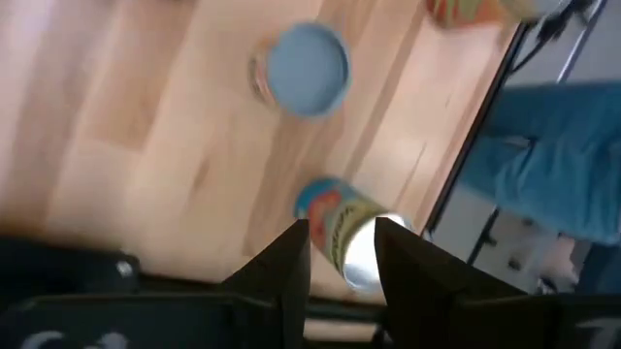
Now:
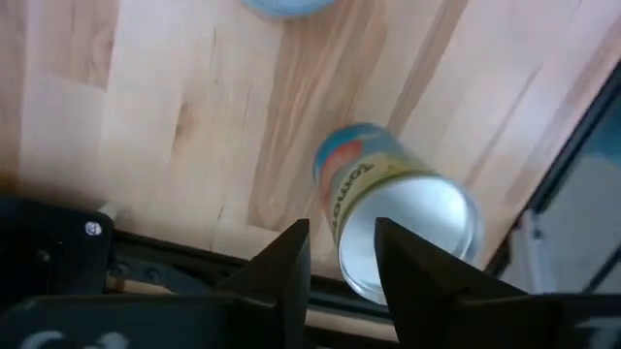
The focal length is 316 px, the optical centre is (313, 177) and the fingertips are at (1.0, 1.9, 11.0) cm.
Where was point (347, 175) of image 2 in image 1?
[337, 216]
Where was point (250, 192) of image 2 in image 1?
[247, 230]
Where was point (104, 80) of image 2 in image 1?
[142, 145]
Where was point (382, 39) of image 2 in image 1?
[341, 125]
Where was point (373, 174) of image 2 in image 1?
[357, 214]
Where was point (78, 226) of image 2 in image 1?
[108, 264]
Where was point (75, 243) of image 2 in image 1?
[103, 280]
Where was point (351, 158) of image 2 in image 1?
[335, 203]
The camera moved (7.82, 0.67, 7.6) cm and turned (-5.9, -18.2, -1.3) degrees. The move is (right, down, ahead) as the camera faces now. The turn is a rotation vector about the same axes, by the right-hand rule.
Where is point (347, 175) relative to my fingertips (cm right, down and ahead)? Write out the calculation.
In image 1: (337, 216)
Lens distortion: small
With the camera's turn undone = (337, 216) rotated by (5.9, 18.2, 1.3) degrees = (443, 187)
Parallax in x = 443 - 347 = 96 px
Pixels from centre = 443 - 313 = 130 px
Depth = (focal length · move right - pixels from centre · move ahead) / parallax = (316 · 7.82 - 130 · 7.6) / 96 = (2471.12 - 988) / 96 = 1483.12 / 96 = 15.4 cm
Right of the camera = (x - centre x) · depth / focal length = (347 - 313) · 15.4 / 316 = 1.7 cm
Down from the camera = (y - centre y) · depth / focal length = (175 - 177) · 15.4 / 316 = -0.1 cm
From the fingertips = (right, down, depth) - fingertips = (1.7, -0.1, 15.4) - (1.0, 1.9, 11.0) = (0.7, -2.0, 4.4) cm
If I closed now, would that point be between the fingertips? no
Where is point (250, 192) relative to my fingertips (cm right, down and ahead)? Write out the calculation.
In image 1: (247, 230)
Lens distortion: small
With the camera's turn undone = (247, 230) rotated by (5.9, 18.2, 1.3) degrees = (348, 196)
Parallax in x = 348 - 250 = 98 px
Pixels from centre = 348 - 313 = 35 px
Depth = (focal length · move right - pixels from centre · move ahead) / parallax = (316 · 7.82 - 35 · 7.6) / 98 = (2471.12 - 266) / 98 = 2205.12 / 98 = 22.5 cm
Right of the camera = (x - centre x) · depth / focal length = (250 - 313) · 22.5 / 316 = -4.5 cm
Down from the camera = (y - centre y) · depth / focal length = (192 - 177) · 22.5 / 316 = 1.1 cm
From the fingertips = (right, down, depth) - fingertips = (-4.5, 1.1, 22.5) - (1.0, 1.9, 11.0) = (-5.5, -0.8, 11.5) cm
If I closed now, would that point be between the fingertips? no
